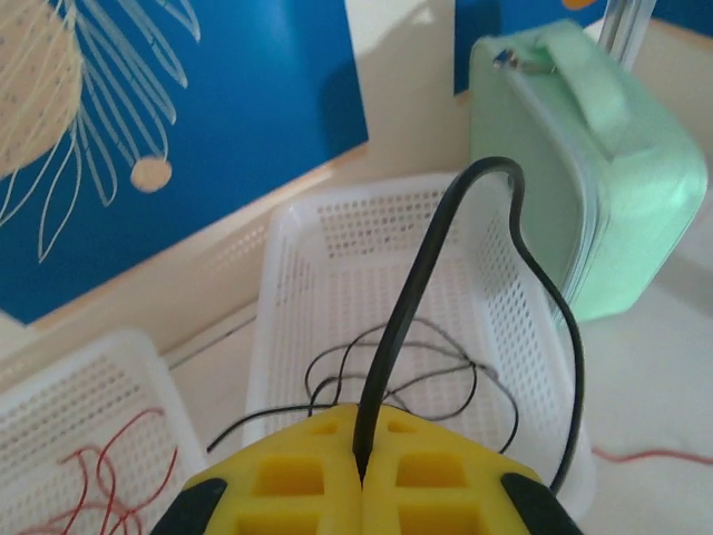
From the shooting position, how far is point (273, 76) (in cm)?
40.4

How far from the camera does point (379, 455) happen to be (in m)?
0.070

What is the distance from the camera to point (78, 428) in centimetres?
47.1

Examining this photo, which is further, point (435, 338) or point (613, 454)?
point (435, 338)

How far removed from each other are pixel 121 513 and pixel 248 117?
41.0 cm

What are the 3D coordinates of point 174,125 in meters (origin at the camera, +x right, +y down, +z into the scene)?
(-0.162, -0.125, 0.386)

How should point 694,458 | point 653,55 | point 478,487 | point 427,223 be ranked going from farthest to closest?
point 653,55, point 427,223, point 694,458, point 478,487

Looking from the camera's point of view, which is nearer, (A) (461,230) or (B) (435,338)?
(B) (435,338)

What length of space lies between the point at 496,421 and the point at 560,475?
0.116m

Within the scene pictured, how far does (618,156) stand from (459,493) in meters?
0.325

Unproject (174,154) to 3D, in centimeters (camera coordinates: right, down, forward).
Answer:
(-16.9, -10.4, 40.4)

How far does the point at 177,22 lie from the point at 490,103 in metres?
0.295

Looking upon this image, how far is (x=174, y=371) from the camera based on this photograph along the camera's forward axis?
0.529 m

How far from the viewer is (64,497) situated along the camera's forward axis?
0.451m

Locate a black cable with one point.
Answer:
(429, 251)

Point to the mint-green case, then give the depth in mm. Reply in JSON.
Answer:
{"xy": [603, 167], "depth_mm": 309}

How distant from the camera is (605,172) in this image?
308 millimetres

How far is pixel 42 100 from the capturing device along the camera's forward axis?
323mm

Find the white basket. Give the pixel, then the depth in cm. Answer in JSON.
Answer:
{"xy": [368, 229], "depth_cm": 53.7}

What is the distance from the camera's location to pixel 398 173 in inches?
22.87
